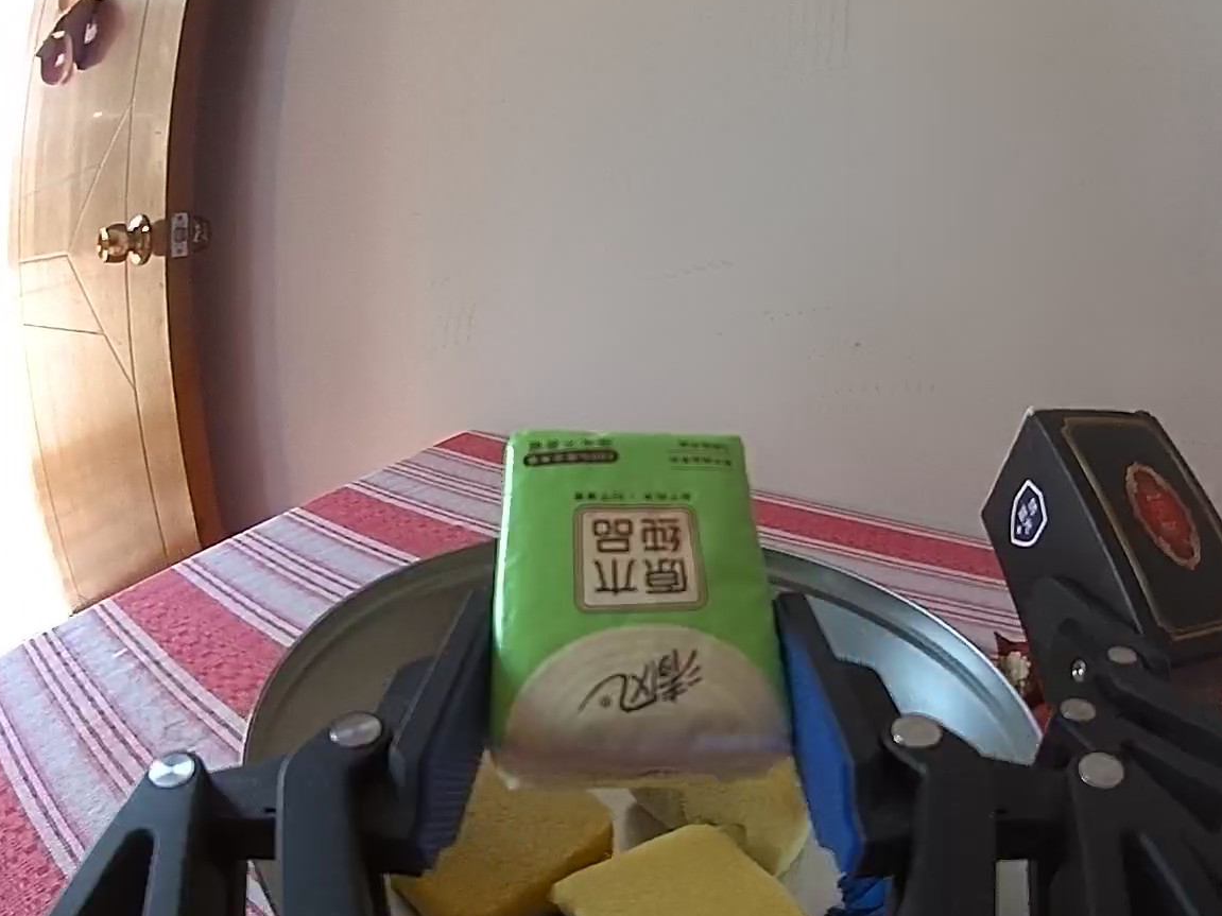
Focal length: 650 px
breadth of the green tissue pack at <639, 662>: 46 mm
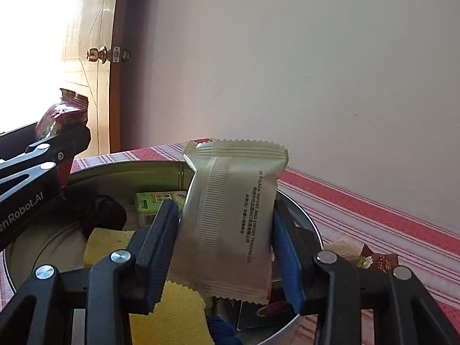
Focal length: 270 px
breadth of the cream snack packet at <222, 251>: 38 mm
